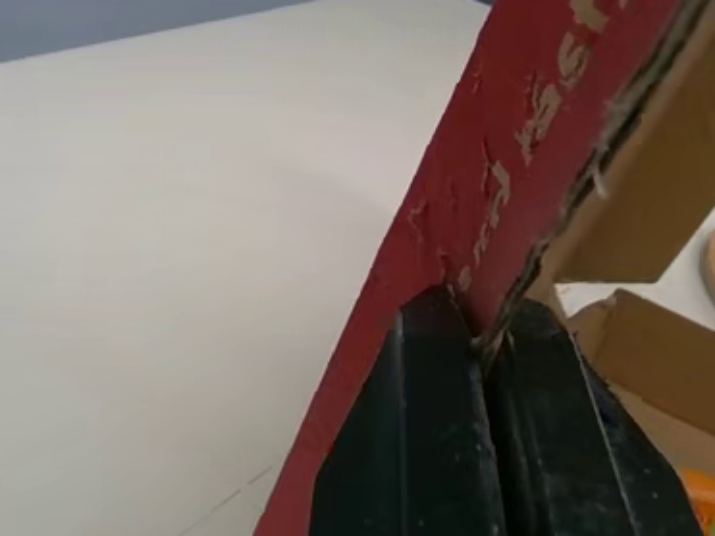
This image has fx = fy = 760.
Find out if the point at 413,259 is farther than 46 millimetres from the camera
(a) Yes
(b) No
(a) Yes
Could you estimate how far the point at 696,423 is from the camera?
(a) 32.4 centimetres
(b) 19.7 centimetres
(a) 32.4 centimetres
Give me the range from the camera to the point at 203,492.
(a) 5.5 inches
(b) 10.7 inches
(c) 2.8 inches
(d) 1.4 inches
(b) 10.7 inches
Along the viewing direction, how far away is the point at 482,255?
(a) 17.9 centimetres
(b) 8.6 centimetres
(b) 8.6 centimetres
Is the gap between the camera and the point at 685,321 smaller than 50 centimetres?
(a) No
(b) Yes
(b) Yes
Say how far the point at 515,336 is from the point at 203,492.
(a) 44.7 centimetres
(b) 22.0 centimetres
(b) 22.0 centimetres
